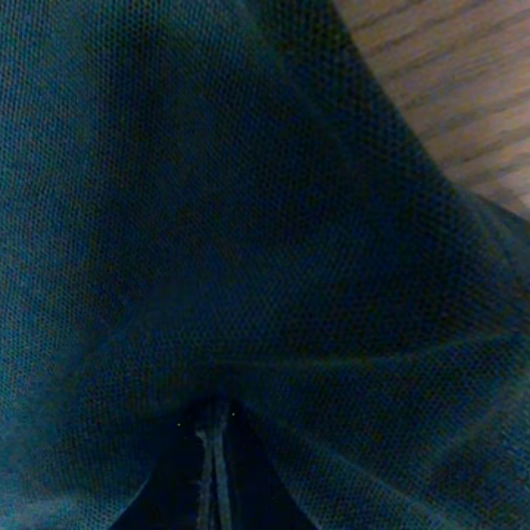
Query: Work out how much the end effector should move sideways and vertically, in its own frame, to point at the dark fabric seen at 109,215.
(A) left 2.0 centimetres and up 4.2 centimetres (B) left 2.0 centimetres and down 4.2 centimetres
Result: (A) left 2.0 centimetres and up 4.2 centimetres
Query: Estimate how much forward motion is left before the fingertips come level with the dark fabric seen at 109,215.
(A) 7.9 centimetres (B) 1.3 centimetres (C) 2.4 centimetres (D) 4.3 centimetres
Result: (B) 1.3 centimetres
